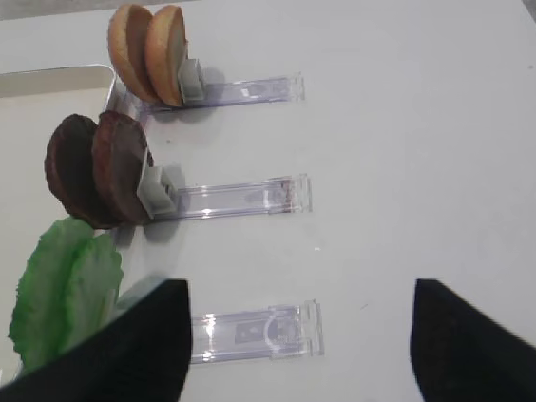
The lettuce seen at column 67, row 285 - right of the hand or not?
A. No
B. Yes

A

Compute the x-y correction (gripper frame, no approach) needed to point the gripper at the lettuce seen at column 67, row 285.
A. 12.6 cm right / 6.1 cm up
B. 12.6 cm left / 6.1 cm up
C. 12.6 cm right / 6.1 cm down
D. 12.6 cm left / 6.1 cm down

D

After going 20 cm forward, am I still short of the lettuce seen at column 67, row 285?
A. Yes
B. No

B

